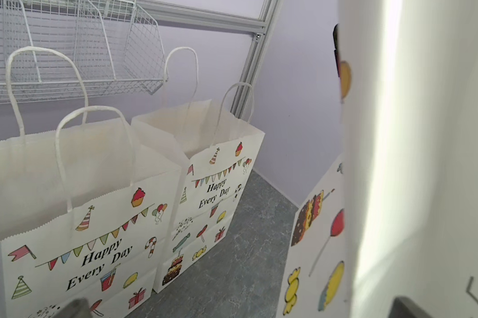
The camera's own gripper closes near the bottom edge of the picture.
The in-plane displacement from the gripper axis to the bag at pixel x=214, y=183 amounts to 35 mm to the left and 207 mm down.
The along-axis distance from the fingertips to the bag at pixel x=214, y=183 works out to 381 mm.
